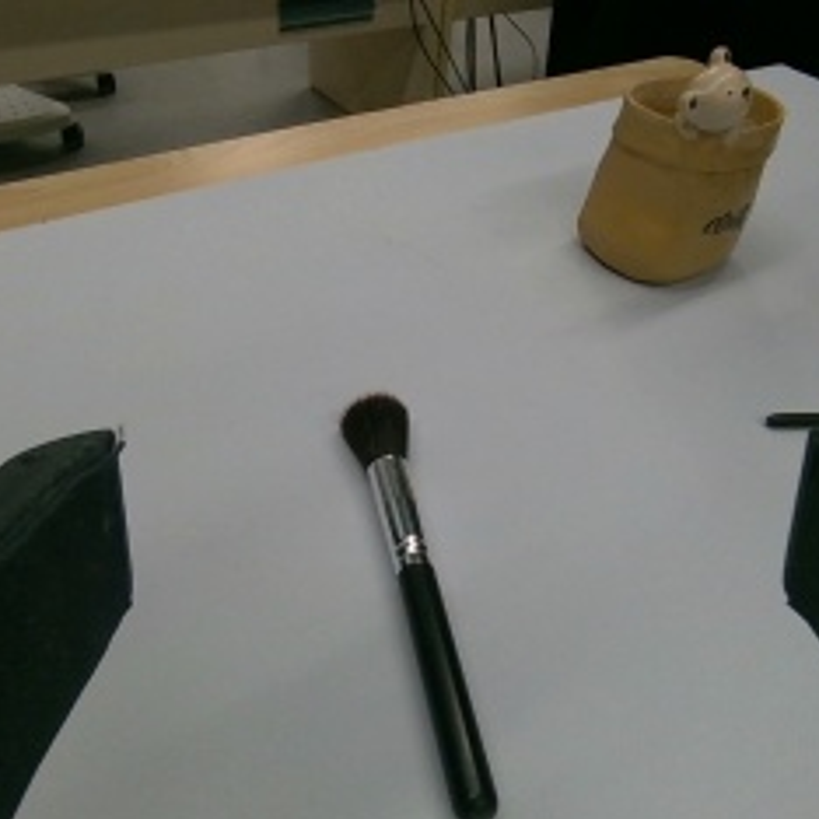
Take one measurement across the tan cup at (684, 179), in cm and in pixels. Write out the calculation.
Physical size ≈ 7.3 cm
Opposite edges: (607, 151), (751, 205)
Apparent size = √((751 − 607)² + (205 − 151)²) = 154 px
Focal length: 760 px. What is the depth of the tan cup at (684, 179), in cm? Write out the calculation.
Distance from the camera = focal length × physical size ÷ apparent size = 760 × 7.3 ÷ 154 = 36.0 cm
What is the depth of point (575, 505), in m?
0.27
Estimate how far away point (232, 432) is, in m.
0.29
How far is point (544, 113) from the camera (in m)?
0.58
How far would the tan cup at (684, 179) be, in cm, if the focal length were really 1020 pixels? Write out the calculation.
Distance from the camera = focal length × physical size ÷ apparent size = 1020 × 7.3 ÷ 154 = 48.4 cm
